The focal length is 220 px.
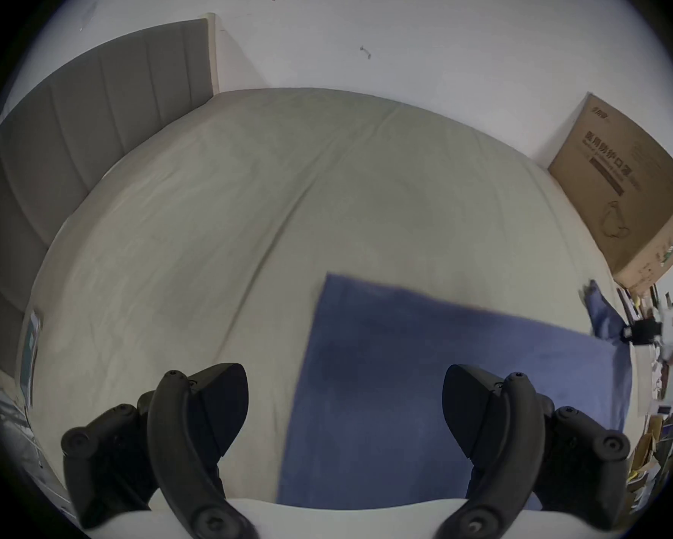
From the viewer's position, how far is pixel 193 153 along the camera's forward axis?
0.30m

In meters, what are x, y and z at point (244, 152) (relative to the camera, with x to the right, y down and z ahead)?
(-0.151, -0.188, 0.296)

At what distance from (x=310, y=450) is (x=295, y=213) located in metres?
0.22

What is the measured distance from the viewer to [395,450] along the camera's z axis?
116 mm

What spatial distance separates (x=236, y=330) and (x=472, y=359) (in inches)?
7.92

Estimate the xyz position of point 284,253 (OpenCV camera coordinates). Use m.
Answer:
(-0.049, -0.015, 0.199)

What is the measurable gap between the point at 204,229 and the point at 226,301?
0.10m

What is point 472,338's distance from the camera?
0.17 metres

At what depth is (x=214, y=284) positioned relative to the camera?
17.5 centimetres

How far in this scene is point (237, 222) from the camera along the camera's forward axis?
21.5cm

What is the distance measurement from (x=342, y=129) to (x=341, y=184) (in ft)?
0.66

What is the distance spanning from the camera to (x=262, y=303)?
171 mm

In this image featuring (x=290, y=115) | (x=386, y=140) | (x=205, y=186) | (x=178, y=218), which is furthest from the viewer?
(x=290, y=115)

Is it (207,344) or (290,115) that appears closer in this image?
(207,344)

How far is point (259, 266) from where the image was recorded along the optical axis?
189 mm

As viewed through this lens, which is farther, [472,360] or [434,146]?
[434,146]

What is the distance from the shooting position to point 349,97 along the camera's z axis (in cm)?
53.7

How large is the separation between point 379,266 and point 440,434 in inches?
6.21

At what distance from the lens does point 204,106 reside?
0.49 m

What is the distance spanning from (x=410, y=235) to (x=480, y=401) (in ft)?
0.62

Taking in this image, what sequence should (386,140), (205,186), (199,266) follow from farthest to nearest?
(386,140)
(205,186)
(199,266)

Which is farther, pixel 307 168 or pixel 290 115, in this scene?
pixel 290 115

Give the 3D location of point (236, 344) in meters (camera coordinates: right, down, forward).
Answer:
(-0.078, 0.058, 0.150)
